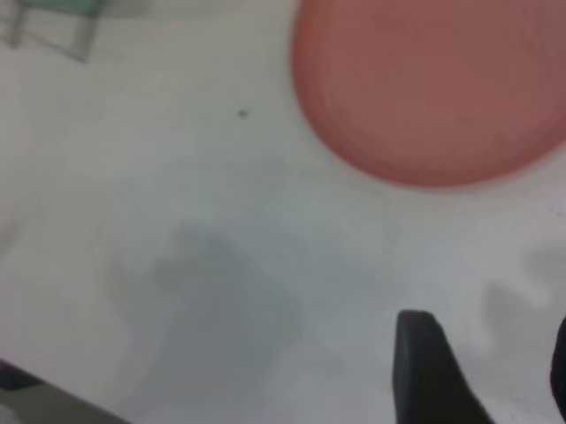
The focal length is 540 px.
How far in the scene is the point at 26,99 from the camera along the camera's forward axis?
1.511 ft

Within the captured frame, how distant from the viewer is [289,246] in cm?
35.7

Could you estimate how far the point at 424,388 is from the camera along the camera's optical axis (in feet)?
0.299

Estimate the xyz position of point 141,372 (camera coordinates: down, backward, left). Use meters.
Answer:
(0.113, -0.391, 0.098)

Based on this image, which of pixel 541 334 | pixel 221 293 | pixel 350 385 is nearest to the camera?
pixel 541 334

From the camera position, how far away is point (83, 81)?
17.32 inches

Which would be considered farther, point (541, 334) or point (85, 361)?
point (85, 361)

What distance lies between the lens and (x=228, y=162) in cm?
38.2

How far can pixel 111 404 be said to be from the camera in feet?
1.307

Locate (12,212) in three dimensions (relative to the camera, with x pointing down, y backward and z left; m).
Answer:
(-0.003, -0.454, 0.222)

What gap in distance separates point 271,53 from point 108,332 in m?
0.238

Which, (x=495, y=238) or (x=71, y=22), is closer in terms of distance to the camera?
(x=495, y=238)

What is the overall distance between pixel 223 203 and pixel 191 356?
0.109m

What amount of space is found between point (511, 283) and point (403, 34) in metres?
0.166

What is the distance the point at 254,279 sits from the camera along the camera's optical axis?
14.34 inches

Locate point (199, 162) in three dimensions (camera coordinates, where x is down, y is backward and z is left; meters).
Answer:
(-0.039, -0.392, 0.057)

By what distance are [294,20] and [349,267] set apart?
17.3cm

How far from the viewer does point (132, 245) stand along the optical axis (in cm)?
40.6

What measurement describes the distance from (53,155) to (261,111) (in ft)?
0.609

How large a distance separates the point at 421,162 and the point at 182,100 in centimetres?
18.3

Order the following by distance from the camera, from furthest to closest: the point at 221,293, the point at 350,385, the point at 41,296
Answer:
1. the point at 41,296
2. the point at 221,293
3. the point at 350,385

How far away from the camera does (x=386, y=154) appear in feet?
1.109

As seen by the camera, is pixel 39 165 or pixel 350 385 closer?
pixel 350 385
